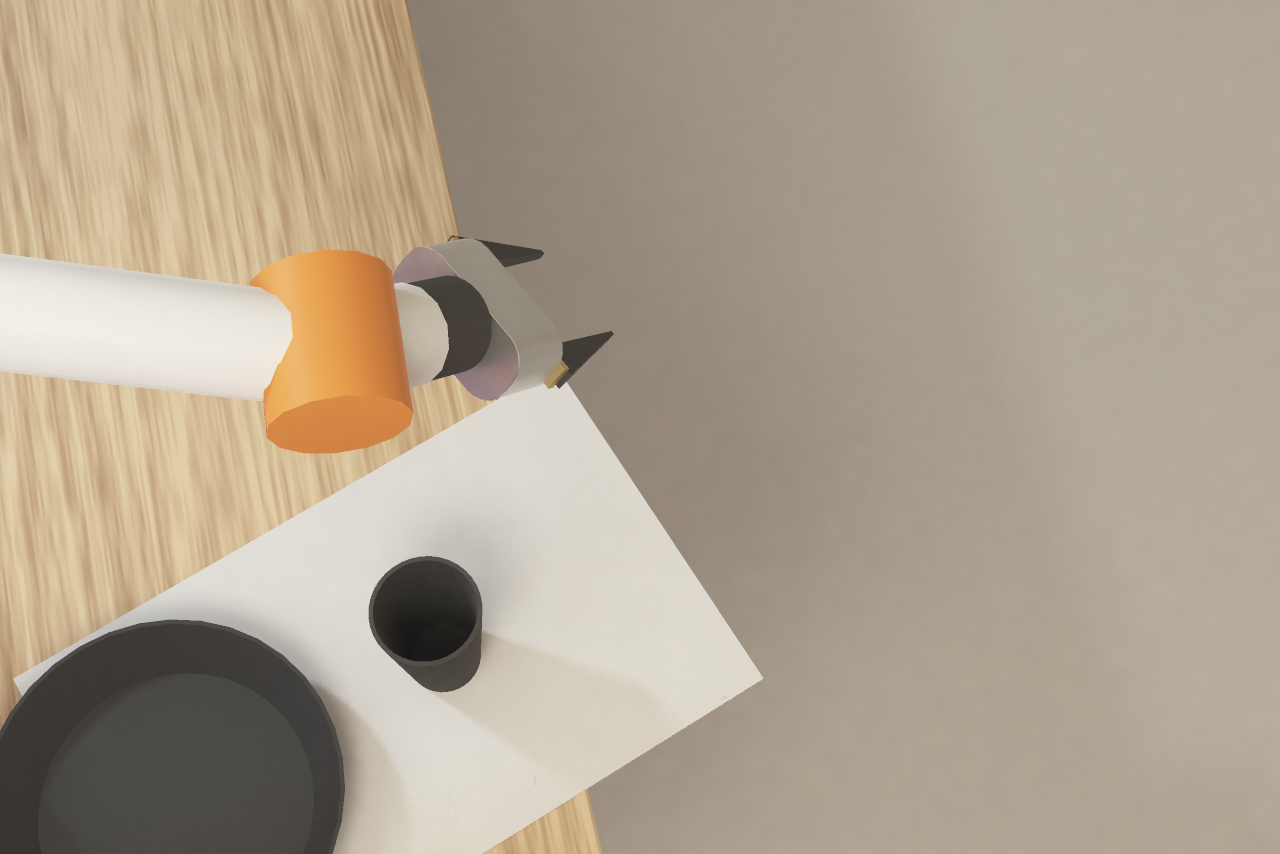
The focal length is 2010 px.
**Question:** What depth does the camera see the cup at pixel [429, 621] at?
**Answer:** about 139 cm

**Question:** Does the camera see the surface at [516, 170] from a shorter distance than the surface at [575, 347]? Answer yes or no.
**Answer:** no

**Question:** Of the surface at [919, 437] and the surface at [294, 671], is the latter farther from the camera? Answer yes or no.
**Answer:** no

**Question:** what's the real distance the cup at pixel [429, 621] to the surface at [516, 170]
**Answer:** about 101 cm

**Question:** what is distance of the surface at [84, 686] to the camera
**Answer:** about 137 cm

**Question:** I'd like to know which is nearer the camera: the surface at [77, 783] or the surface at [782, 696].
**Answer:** the surface at [77, 783]

